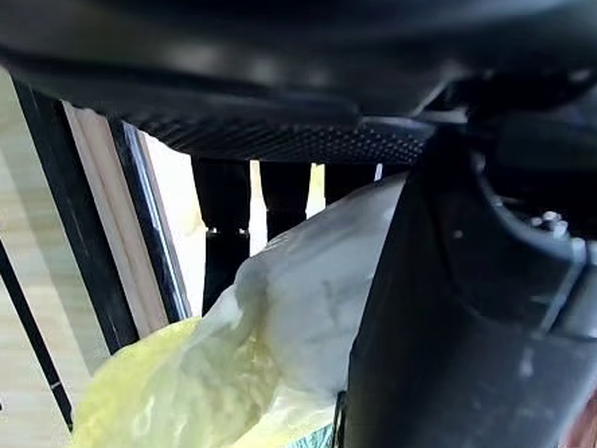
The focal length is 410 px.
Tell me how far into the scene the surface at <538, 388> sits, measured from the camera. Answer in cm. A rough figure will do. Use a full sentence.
The estimated depth of the surface at <538, 388> from the camera is 6 cm.
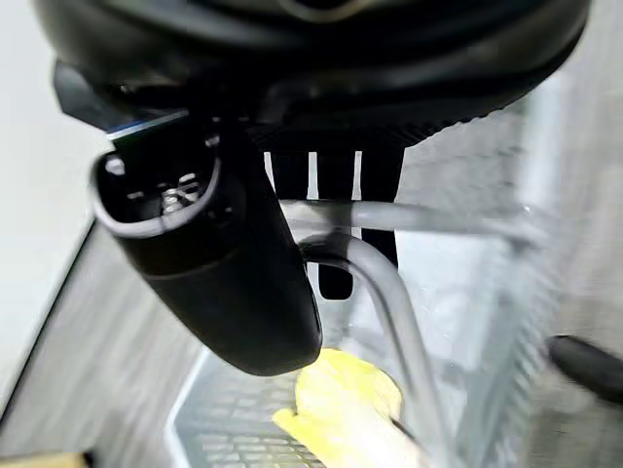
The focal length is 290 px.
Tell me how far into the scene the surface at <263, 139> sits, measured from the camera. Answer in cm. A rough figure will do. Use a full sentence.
The estimated depth of the surface at <263, 139> from the camera is 7 cm.
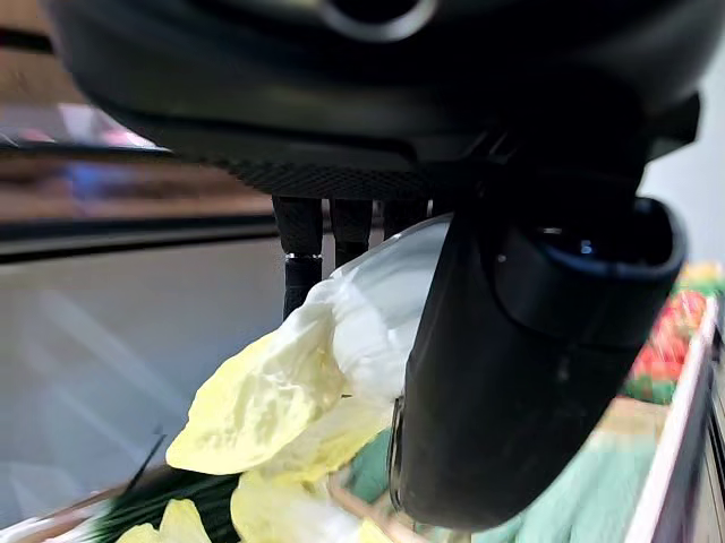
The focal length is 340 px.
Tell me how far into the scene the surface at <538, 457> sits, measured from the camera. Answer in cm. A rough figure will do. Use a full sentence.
The estimated depth of the surface at <538, 457> from the camera is 7 cm.
